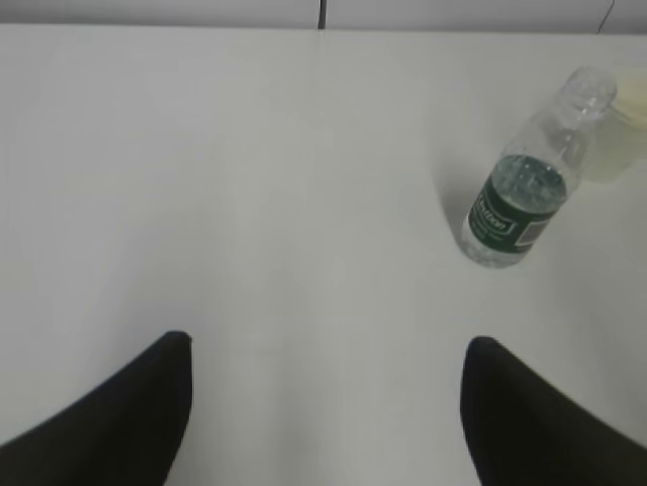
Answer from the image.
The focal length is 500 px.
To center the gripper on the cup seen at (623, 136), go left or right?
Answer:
Right
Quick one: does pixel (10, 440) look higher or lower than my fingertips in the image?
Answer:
Lower
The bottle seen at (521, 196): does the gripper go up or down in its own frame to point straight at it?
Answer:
Down
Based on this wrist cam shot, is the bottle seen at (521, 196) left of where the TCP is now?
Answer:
No
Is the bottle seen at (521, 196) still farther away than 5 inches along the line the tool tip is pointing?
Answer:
Yes
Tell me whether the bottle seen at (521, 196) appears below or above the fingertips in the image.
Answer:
Above
